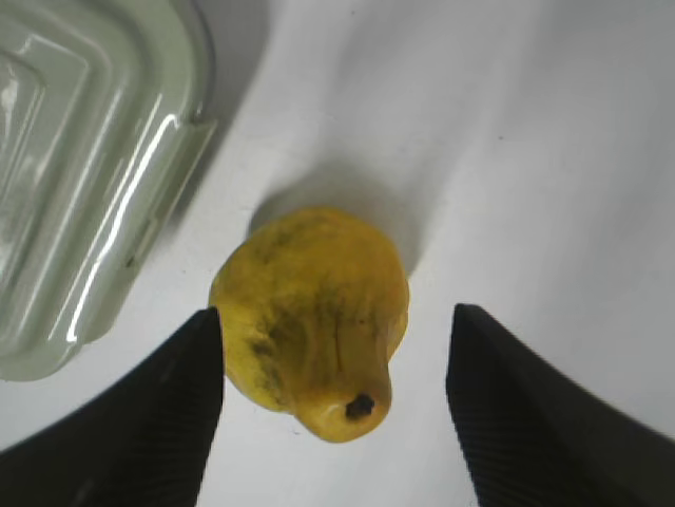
The left/right gap between the gripper fingers and the pear at x=312, y=317 measures 0.6 centimeters left.
